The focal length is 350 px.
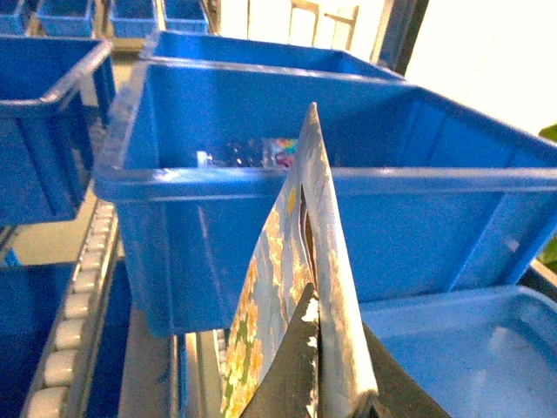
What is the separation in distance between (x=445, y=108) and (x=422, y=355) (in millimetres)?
395

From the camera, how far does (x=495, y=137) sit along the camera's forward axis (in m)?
0.472

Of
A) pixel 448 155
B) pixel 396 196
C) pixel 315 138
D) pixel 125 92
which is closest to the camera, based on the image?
pixel 315 138

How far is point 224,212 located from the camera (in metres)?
0.249

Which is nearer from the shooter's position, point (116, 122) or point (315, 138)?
point (315, 138)

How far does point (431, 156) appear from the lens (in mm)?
592

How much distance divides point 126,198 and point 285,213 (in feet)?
0.384

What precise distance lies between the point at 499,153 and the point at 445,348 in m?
0.270

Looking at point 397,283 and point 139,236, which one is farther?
point 397,283

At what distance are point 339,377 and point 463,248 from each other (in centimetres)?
33.2

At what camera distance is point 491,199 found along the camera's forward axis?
1.065 feet

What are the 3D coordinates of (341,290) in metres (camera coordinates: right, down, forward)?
(0.012, 0.016, 0.078)

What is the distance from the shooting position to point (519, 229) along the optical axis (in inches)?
14.45

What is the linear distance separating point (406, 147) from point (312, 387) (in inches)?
25.49

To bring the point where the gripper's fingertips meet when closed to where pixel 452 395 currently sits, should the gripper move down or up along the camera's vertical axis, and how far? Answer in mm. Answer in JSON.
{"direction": "down", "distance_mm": 145}

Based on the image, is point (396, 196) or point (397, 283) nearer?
point (396, 196)

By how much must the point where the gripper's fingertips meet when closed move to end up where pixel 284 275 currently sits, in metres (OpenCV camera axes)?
(-0.010, 0.001, 0.038)

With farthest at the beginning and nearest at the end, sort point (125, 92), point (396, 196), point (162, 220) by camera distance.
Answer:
point (125, 92) → point (396, 196) → point (162, 220)

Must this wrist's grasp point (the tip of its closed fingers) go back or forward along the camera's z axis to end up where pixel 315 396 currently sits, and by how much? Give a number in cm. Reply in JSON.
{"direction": "back", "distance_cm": 3.6}

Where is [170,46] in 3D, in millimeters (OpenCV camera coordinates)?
(-254, -367, 748)

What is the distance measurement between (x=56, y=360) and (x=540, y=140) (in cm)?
56.5

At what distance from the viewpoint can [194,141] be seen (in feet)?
1.846

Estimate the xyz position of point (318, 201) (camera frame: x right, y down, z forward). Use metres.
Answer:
(0.009, -0.005, 0.105)

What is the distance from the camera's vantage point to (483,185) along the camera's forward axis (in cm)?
30.4

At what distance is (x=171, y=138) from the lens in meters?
0.546

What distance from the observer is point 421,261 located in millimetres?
351

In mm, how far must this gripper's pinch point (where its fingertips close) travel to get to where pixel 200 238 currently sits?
173
